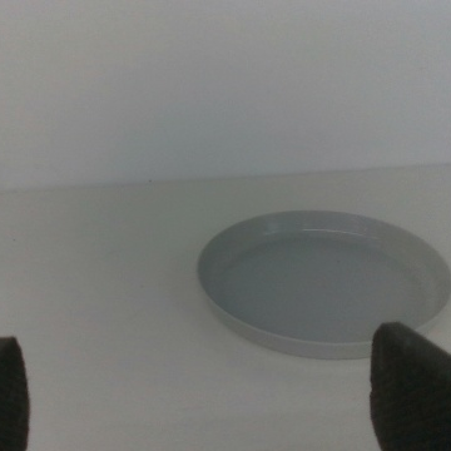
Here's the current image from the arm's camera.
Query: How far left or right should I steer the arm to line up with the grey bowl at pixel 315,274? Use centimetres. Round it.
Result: Something like 10 cm right.
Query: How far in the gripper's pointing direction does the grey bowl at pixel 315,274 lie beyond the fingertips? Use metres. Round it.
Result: About 0.31 m, forward only.
